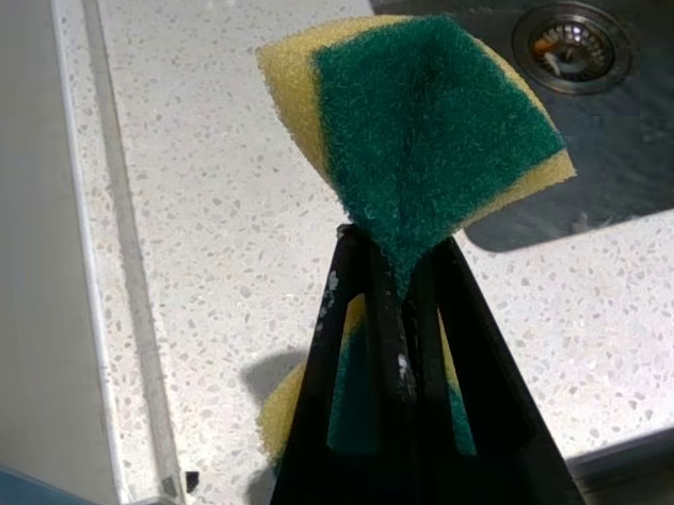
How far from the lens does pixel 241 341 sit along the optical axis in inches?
12.43

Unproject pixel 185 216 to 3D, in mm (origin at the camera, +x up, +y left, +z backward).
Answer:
(18, 75, -344)

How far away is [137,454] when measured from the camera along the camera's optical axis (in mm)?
272

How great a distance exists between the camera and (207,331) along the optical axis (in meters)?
0.32

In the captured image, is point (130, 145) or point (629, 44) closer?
point (130, 145)

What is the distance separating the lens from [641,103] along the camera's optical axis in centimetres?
62.2

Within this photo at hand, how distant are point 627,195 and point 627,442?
341mm

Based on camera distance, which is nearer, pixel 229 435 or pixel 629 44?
pixel 229 435

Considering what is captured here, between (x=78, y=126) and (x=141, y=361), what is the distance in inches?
4.41

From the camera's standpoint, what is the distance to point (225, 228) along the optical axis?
0.34 meters

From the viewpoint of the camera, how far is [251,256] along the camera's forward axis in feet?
1.10

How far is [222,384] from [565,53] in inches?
19.30

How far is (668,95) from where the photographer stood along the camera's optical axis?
62.6 cm

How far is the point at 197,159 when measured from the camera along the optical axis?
0.36 metres

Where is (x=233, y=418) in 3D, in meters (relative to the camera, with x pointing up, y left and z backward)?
(-0.072, 0.045, -0.300)

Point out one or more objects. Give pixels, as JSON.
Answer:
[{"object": "green-and-yellow sponge", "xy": [413, 116]}]
